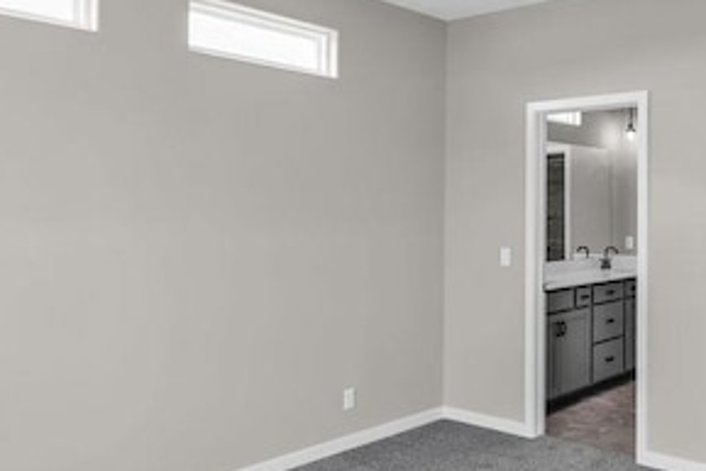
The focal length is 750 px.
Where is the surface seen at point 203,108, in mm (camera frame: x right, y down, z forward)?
(-696, -630, 3923)

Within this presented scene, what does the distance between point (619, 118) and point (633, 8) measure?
8.97ft

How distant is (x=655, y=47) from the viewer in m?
3.91

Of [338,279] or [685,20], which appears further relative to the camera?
[338,279]

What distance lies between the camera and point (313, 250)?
14.4 ft

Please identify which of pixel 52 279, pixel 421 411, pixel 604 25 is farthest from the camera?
pixel 421 411

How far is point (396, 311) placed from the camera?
190 inches

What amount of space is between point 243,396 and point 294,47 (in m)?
1.92

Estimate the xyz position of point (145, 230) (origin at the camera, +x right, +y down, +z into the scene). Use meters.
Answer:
(-0.91, -0.03, 3.76)

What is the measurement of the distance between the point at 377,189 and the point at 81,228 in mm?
1729

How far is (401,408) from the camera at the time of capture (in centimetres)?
489

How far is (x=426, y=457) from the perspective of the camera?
14.3 feet

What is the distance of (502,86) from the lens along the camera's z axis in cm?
474

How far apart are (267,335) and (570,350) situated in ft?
7.56

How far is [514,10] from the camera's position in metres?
4.66

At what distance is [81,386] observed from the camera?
11.8 feet

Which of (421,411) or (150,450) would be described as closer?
(150,450)

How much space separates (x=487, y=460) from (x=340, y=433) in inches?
34.7

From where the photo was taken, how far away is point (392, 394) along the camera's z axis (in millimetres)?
4830

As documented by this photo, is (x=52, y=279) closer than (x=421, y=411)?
Yes

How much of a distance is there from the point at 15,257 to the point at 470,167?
266cm

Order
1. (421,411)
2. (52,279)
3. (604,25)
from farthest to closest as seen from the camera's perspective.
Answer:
(421,411) > (604,25) > (52,279)

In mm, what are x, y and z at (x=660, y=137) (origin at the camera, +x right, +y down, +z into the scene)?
(1693, -538, 3895)
